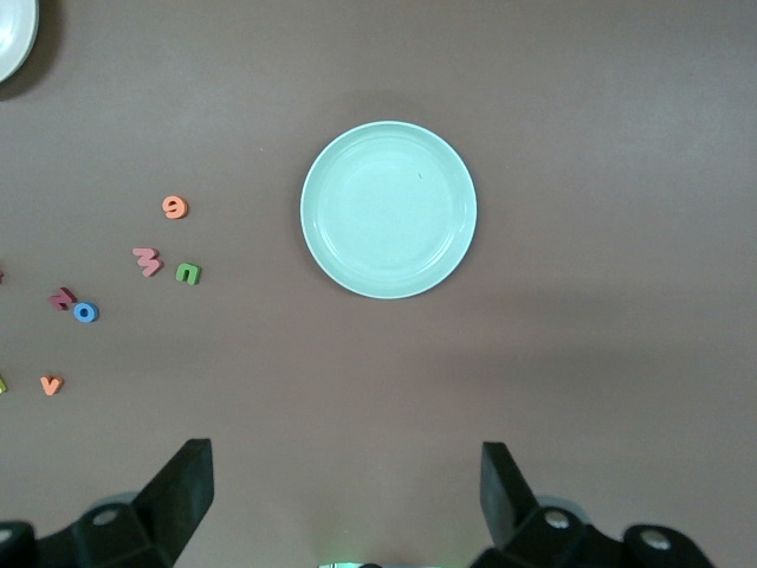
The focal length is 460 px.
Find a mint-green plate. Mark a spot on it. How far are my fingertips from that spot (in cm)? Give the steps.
Where the fingertips would meet: at (351, 452), depth ≈ 16.4 cm
Mint-green plate: at (387, 207), depth ≈ 53.6 cm
Ahead = object depth − fingertip depth = 53.6 − 16.4 = 37.2 cm
Right of the fingertips ≈ 1.8 cm
Down from the fingertips ≈ -15.1 cm
Total distance = √(ahead² + right² + down²) = √(37.2² + 1.8² + (-15.1)²) = 40.2 cm
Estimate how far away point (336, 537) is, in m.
0.640
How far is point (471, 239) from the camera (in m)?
0.535
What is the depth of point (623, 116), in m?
0.516
